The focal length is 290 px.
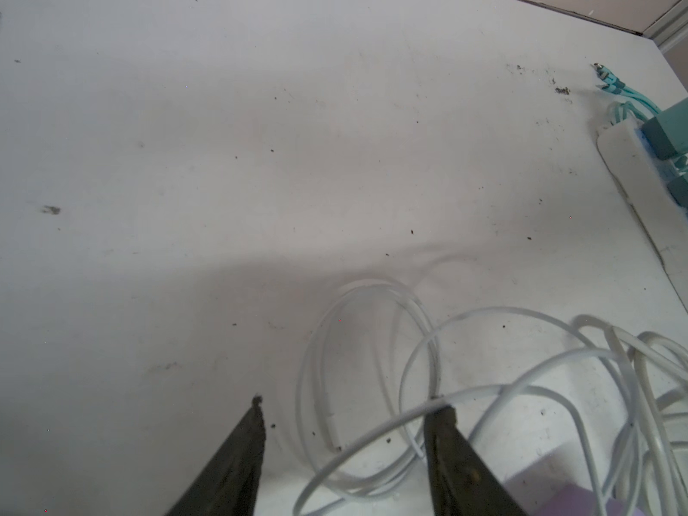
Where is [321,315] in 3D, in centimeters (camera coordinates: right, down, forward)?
(-1.2, 2.9, 15.8)

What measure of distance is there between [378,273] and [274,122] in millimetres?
114

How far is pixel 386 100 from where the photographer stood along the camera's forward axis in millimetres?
230

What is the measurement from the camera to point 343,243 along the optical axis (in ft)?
0.580

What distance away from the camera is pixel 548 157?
27.8cm

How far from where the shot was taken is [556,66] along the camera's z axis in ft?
1.134

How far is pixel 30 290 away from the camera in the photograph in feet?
0.398

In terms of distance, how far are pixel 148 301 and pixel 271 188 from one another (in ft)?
0.275

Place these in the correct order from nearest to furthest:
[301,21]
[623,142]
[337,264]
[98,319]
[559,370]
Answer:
[98,319] < [337,264] < [559,370] < [301,21] < [623,142]

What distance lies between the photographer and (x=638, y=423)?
0.200m

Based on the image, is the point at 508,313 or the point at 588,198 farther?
the point at 588,198

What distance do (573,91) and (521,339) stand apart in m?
0.314

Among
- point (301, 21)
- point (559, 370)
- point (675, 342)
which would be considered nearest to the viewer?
point (559, 370)

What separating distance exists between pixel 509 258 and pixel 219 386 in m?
0.206

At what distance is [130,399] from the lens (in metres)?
0.121

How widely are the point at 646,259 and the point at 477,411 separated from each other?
0.818ft

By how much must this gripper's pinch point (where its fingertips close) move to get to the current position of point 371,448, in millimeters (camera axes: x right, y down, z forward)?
(15, 39, 50)

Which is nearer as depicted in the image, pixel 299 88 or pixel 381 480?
pixel 381 480

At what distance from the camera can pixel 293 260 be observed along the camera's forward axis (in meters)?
0.163

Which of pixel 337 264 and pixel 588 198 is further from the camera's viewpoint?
pixel 588 198

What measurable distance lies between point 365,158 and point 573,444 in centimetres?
21.7

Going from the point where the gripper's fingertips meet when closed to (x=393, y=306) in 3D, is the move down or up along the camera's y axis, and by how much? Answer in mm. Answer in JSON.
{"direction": "up", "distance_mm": 22}

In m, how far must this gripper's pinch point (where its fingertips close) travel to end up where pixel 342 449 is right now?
0.059

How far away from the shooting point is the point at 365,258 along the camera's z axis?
17.8cm

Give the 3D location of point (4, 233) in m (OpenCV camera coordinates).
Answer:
(-0.147, -0.010, 0.124)

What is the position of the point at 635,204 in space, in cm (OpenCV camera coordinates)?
(29.3, -5.0, 29.1)

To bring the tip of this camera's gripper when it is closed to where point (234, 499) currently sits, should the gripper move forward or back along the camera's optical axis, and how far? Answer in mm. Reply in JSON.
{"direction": "back", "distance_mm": 23}
